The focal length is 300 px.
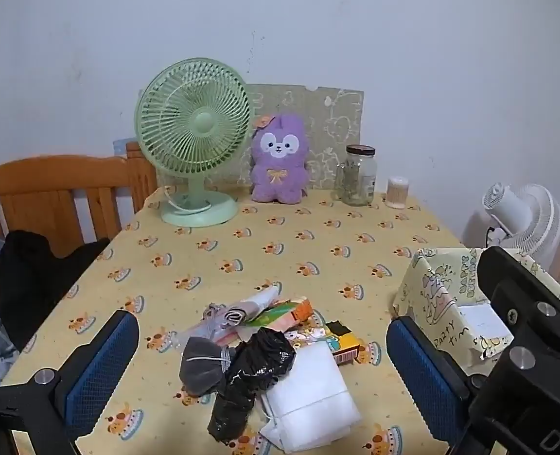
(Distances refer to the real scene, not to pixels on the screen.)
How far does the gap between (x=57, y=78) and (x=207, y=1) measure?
0.49 meters

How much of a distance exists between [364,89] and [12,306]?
1086 mm

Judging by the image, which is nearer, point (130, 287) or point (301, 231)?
point (130, 287)

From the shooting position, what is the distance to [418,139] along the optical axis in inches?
30.11

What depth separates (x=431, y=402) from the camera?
71 mm

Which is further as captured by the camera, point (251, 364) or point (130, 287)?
point (130, 287)

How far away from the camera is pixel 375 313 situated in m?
0.37

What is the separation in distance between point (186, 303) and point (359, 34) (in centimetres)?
73.6

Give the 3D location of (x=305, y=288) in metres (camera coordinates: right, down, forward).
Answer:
(0.036, 0.086, 0.415)

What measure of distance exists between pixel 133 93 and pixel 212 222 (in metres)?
0.44

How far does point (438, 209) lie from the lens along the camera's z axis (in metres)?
0.86

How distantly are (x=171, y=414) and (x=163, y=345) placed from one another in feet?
0.31

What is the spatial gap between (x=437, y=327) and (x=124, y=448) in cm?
30.3

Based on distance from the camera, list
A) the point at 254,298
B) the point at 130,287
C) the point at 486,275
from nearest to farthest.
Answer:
the point at 486,275, the point at 254,298, the point at 130,287

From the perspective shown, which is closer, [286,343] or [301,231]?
[286,343]

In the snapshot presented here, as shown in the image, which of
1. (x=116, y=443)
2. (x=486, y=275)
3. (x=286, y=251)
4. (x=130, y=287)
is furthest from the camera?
(x=286, y=251)

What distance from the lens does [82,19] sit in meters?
0.56

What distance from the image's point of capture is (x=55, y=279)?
68.6 centimetres

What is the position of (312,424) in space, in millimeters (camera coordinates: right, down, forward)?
(28, 154, 198)

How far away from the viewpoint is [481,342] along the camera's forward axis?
18.4 cm

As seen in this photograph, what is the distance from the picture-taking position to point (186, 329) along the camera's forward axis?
1.080 ft

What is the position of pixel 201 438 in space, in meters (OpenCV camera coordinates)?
(-0.064, 0.182, 0.205)

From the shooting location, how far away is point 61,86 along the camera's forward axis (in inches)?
24.94
